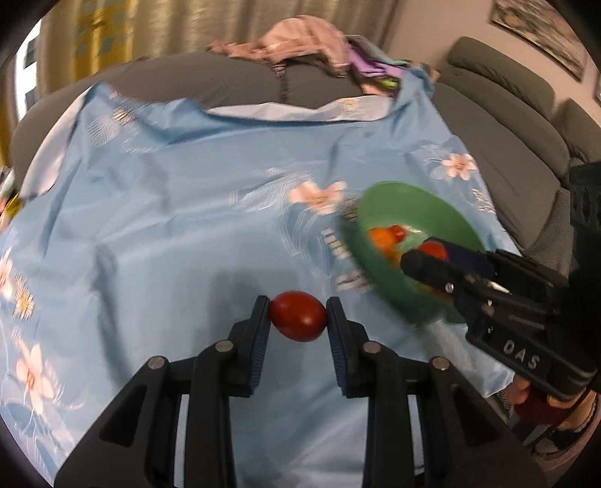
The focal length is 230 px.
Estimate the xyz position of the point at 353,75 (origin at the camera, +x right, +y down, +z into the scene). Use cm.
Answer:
(16.4, -53.6, 56.8)

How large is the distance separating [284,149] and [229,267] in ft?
0.96

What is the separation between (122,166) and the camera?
0.32 meters

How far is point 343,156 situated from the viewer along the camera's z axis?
0.44 m

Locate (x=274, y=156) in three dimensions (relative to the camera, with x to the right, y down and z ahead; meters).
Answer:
(-0.052, -0.171, 0.420)

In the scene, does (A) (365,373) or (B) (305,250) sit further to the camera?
(B) (305,250)

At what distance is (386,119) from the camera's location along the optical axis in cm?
59.2

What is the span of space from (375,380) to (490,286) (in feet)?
0.26

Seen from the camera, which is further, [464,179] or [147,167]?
[464,179]

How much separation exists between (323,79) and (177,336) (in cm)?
68.3

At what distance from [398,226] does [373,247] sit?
13.8 cm

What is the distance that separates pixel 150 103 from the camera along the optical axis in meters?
0.31

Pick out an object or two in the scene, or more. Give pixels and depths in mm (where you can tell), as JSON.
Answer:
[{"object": "blue floral cloth", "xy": [169, 225], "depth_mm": 246}, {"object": "bowl", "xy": [416, 210], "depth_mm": 331}, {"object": "red tomato", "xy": [298, 316], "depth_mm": 105}, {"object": "grey sofa", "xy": [499, 124]}]

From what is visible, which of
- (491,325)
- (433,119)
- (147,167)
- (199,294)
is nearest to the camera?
(491,325)

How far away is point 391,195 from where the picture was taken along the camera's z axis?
1.029 ft

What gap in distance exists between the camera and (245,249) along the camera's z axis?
276 millimetres

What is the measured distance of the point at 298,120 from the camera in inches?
20.80

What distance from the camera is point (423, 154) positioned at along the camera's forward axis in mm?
606
